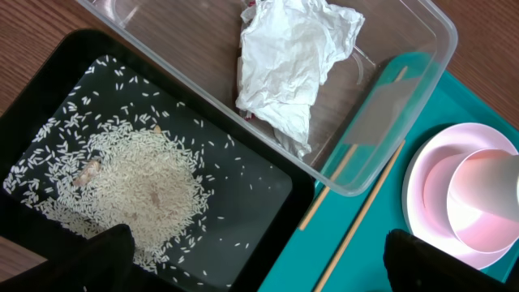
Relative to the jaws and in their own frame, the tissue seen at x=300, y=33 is 0.04 meters right, 0.06 meters up and 0.21 meters forward.
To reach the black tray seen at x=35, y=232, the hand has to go left.
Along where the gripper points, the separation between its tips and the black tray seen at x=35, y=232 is 0.11 meters.
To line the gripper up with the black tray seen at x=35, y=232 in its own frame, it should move 0.21 meters left and 0.10 meters down.
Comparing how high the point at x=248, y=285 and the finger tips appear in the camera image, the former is lower.
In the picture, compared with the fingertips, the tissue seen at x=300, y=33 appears higher.
